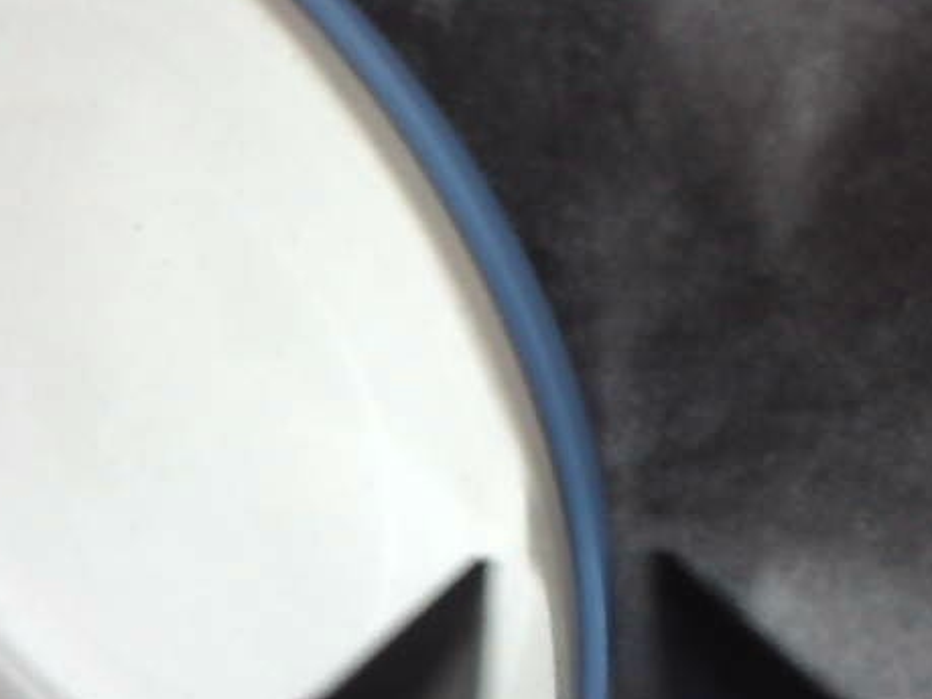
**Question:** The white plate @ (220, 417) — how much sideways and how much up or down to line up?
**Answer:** Left by 6.1 cm and up by 0.6 cm

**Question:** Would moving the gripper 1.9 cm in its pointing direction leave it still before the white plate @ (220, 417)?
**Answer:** Yes

